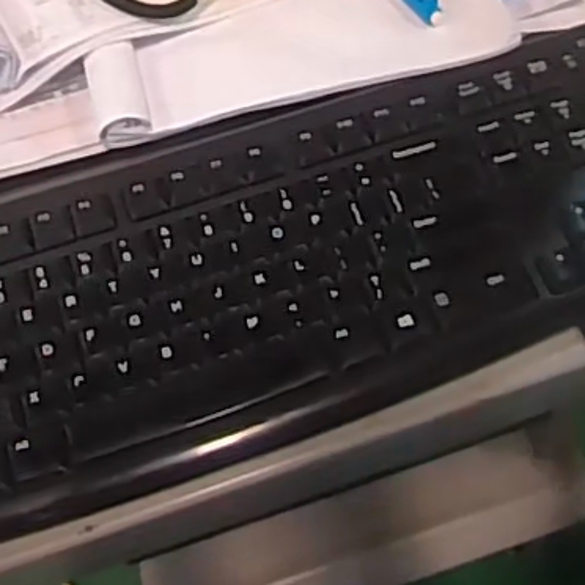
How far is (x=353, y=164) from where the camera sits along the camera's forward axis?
416 mm

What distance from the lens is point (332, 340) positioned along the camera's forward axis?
1.246 feet

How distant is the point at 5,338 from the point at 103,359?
45mm

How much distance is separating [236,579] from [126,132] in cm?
95.4

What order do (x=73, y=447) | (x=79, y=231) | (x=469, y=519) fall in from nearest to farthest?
(x=73, y=447) < (x=79, y=231) < (x=469, y=519)

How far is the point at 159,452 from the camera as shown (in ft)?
1.23

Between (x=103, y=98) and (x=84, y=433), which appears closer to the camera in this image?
(x=84, y=433)

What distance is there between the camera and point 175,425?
376 mm

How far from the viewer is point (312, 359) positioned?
379 millimetres

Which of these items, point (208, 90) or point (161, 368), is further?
point (208, 90)

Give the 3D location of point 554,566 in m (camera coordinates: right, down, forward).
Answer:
(0.393, 0.410, 1.323)

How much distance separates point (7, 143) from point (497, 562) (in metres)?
1.13

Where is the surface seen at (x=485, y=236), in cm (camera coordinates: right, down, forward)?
(8.7, -2.5, 39.4)

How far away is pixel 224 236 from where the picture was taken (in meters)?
0.41

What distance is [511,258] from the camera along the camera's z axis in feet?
1.27

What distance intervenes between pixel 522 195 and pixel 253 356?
5.63 inches

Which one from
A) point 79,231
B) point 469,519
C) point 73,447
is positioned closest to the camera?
point 73,447

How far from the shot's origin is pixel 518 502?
1318mm

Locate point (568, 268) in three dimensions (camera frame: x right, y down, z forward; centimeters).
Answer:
(12.2, -1.1, 38.4)

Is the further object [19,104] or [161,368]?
[19,104]

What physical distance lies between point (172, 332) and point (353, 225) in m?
0.09

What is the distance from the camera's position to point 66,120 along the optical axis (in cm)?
44.3

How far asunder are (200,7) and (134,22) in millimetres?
34
